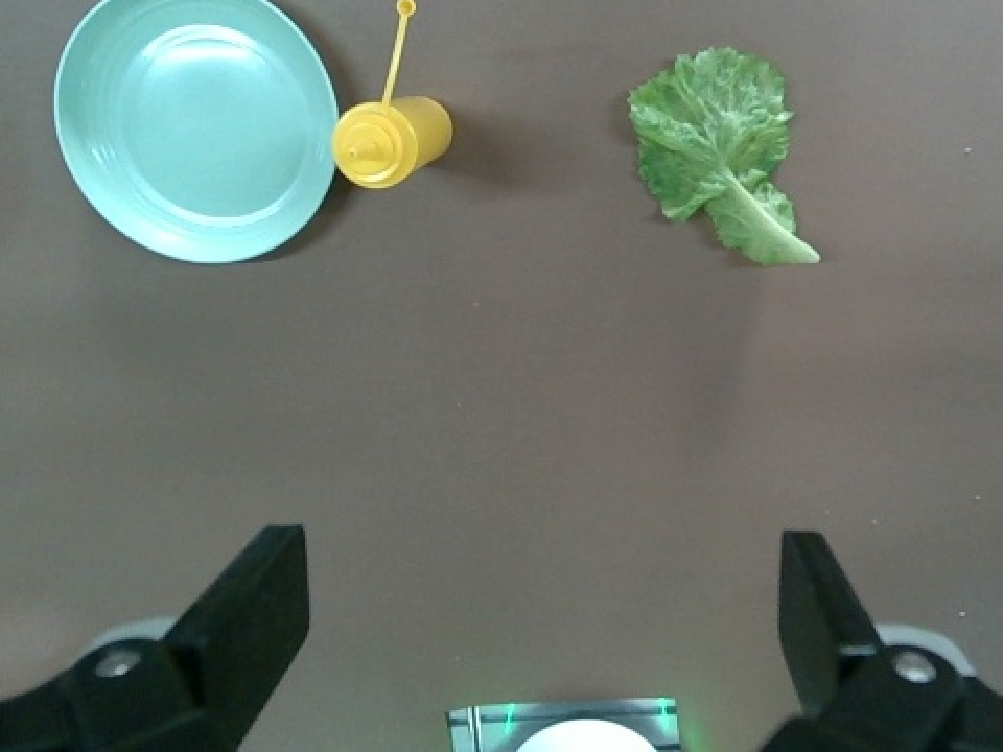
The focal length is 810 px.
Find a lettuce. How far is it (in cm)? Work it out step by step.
Location: (709, 118)
Edges: (697, 55), (734, 246)
Size in the image = √((734 - 697)² + (246 - 55)²) = 195 px
Actual size ≈ 13.8 cm
Distance = focal length · actual size / size in the image = 810 · 13.8 / 195 = 57.3 cm
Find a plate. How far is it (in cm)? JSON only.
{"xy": [197, 111], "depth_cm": 57.7}
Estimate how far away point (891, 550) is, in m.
0.660
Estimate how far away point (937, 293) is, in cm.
61.3
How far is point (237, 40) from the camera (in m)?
0.563
